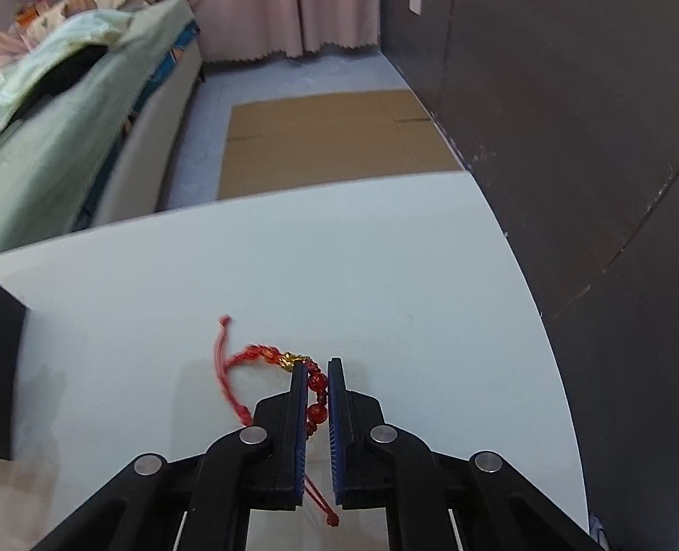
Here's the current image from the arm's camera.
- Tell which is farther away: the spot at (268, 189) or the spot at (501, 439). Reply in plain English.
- The spot at (268, 189) is more distant.
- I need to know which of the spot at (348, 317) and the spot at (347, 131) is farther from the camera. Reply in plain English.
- That's the spot at (347, 131).
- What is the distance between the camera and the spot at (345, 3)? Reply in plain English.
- Close to 110.7 centimeters.
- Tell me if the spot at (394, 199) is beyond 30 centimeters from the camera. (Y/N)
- N.
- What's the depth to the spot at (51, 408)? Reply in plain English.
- The depth is 13.7 centimeters.
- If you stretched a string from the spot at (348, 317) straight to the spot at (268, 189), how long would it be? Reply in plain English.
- Just about 76.8 centimeters.
